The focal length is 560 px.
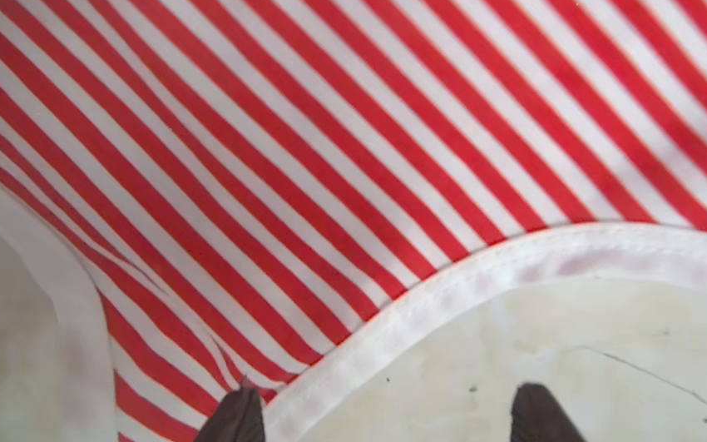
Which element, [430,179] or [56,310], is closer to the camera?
[430,179]

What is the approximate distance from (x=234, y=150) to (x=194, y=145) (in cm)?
1.0

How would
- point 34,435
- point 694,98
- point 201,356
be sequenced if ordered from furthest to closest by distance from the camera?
point 34,435 → point 201,356 → point 694,98

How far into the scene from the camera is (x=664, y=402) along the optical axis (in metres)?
0.156

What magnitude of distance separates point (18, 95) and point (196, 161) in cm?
4.8

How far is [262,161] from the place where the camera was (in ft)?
0.465

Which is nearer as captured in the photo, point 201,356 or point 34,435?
point 201,356

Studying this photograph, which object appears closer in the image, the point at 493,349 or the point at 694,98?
the point at 694,98

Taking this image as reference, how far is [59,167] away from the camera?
15.0 cm

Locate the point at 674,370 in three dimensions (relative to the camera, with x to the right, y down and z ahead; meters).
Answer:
(0.085, 0.035, 0.152)

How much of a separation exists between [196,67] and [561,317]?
0.110 metres

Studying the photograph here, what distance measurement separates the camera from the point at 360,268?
15.1cm

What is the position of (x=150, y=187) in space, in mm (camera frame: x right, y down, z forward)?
(-53, -9, 149)

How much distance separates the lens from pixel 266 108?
0.135 metres

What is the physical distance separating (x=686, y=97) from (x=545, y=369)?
75 millimetres

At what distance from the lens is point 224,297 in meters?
0.160

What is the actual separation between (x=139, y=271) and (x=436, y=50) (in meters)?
0.099

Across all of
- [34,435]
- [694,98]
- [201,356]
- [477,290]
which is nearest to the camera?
[694,98]

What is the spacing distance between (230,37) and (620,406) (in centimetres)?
13.7

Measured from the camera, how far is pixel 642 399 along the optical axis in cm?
15.7

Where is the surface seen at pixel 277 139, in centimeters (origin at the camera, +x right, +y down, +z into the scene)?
(-1.9, -2.0, 13.9)

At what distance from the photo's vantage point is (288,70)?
13.1 cm

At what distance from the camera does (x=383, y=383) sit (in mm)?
166
